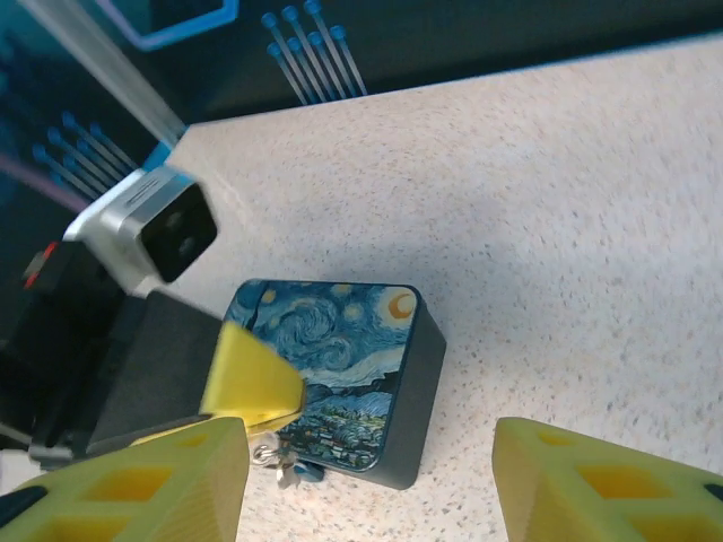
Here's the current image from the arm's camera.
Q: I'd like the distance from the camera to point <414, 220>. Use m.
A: I'd say 0.453 m.
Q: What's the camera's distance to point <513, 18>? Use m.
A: 0.500 m from the camera.
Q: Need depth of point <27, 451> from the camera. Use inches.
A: About 5.6 in from the camera.
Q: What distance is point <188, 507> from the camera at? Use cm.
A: Looks like 6.6 cm.
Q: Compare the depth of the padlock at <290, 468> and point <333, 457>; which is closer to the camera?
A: point <333, 457>
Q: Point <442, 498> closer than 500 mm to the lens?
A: Yes
